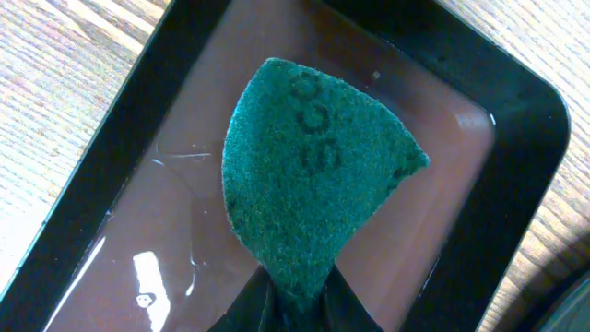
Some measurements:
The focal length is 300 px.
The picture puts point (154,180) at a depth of 6 inches.
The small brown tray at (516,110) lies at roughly 6 inches from the camera.
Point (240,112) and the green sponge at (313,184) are 1 inch apart.
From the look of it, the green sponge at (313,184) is 3 inches from the camera.
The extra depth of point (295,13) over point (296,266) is 3 inches.
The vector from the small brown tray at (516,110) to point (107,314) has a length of 10 inches.
